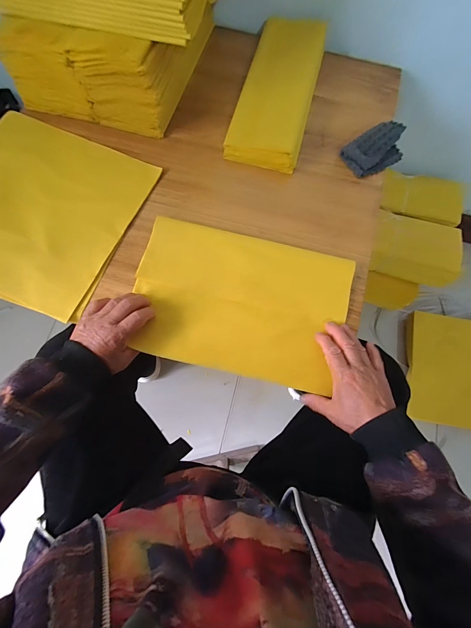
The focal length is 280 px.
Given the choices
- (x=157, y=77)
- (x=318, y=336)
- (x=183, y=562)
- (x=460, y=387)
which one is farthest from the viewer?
(x=460, y=387)

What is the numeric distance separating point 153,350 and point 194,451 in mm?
503

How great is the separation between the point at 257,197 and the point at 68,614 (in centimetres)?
51.4

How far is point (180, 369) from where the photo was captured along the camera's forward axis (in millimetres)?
836

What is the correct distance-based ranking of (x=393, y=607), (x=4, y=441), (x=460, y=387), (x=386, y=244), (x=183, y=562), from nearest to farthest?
(x=393, y=607) < (x=183, y=562) < (x=4, y=441) < (x=386, y=244) < (x=460, y=387)

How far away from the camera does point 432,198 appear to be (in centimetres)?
73.2

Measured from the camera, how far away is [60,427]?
0.32 metres

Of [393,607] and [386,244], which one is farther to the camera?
[386,244]

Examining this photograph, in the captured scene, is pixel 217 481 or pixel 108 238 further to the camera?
pixel 108 238

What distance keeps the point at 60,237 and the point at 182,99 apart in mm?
349

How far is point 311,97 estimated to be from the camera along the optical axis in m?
0.52

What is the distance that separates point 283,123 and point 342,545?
0.56m

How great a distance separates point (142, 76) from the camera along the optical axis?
419 mm

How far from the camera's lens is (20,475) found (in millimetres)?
284

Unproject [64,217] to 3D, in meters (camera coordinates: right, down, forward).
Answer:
(-0.272, -0.153, 0.451)

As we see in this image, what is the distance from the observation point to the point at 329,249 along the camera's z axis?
1.487 feet

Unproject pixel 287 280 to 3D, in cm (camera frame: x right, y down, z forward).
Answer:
(7.9, -5.1, 43.5)

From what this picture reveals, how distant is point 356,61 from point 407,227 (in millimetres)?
367

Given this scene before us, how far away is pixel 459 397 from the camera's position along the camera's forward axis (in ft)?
2.82

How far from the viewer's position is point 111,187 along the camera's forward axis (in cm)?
47.2

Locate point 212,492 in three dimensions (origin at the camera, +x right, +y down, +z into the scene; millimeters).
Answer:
(-26, 199, 316)

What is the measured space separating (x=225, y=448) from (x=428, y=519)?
587 mm
